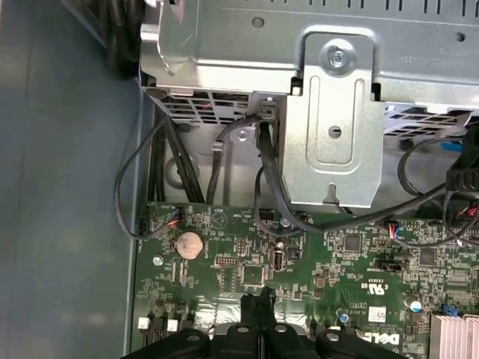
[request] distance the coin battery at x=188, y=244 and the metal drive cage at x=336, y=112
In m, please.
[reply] 0.138 metres
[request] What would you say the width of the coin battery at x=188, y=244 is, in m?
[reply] 0.020 metres
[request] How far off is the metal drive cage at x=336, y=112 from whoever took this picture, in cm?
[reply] 14.4 centimetres
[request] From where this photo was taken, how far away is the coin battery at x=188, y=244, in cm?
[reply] 21.9 centimetres
